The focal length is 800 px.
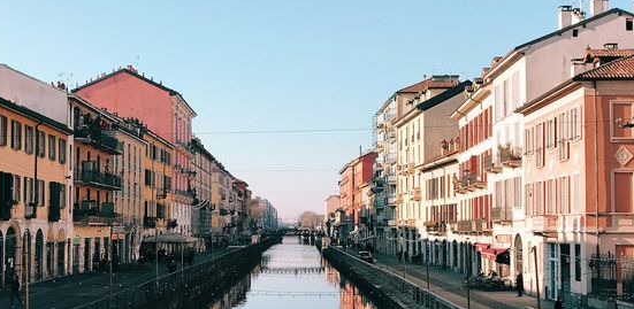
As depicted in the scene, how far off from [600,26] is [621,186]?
1371cm

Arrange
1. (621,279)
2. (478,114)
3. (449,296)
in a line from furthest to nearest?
(478,114), (449,296), (621,279)

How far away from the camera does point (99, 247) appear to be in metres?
63.2

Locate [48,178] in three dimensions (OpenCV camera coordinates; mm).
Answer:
(-17228, 1539, 50409)

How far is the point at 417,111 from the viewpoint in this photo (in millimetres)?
80780

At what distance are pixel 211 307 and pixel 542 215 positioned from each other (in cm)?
2321

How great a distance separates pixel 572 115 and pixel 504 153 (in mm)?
10448

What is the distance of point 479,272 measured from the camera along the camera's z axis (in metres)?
57.6

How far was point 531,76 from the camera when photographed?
45736 millimetres

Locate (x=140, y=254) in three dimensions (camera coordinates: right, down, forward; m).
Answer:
(-14.36, 8.16, 64.15)

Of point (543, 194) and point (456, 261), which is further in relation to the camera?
point (456, 261)

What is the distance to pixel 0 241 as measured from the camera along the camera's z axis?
141 ft

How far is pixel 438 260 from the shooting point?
73.3 meters

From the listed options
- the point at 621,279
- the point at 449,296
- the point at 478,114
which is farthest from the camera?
the point at 478,114

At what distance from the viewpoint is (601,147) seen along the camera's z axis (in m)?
36.5

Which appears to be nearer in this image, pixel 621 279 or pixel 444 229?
pixel 621 279

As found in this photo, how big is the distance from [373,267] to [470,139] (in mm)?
12259

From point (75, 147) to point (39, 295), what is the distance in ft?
65.5

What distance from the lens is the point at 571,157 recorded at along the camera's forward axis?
1510 inches

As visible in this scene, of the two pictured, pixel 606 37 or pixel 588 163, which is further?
pixel 606 37

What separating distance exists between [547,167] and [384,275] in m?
17.8

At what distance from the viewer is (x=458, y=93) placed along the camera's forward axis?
78395 millimetres

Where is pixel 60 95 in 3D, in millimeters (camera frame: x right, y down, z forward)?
(-17531, -4019, 53897)
